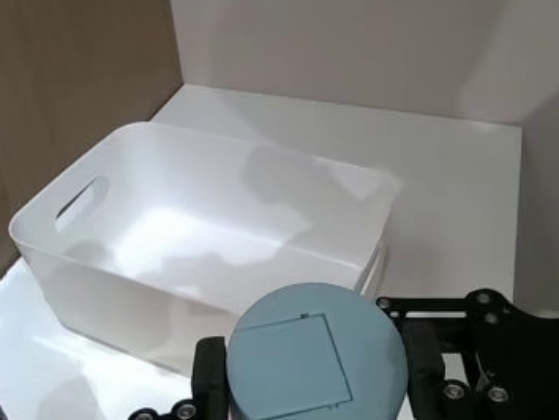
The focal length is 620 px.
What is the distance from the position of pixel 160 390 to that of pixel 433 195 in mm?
365

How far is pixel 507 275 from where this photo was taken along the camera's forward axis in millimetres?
611

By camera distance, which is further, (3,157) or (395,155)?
(395,155)

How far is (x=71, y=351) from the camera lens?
577 mm

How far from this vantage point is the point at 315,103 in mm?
872

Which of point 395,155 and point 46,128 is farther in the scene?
point 395,155

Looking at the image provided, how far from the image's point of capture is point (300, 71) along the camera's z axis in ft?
2.793

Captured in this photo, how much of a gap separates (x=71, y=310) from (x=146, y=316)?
0.308 feet

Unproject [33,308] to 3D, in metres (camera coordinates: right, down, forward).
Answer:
(-0.238, 0.095, 0.618)

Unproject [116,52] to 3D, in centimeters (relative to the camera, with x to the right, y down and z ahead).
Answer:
(-20.2, -19.4, 75.7)

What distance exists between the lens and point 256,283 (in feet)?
2.044

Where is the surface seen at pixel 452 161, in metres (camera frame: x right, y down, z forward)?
(0.210, -0.059, 0.752)

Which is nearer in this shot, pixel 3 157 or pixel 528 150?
pixel 3 157

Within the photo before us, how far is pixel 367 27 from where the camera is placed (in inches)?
30.57

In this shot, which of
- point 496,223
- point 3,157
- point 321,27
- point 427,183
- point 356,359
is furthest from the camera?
point 321,27

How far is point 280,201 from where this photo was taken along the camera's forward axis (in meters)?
0.627

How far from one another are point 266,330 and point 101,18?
2.047 feet

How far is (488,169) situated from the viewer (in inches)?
28.87

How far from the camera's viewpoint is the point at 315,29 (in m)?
0.803

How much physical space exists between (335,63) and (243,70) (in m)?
0.139

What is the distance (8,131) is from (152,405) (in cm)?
30.2

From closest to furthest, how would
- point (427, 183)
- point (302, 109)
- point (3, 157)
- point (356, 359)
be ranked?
point (356, 359), point (3, 157), point (427, 183), point (302, 109)

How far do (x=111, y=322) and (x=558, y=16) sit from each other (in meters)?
0.578
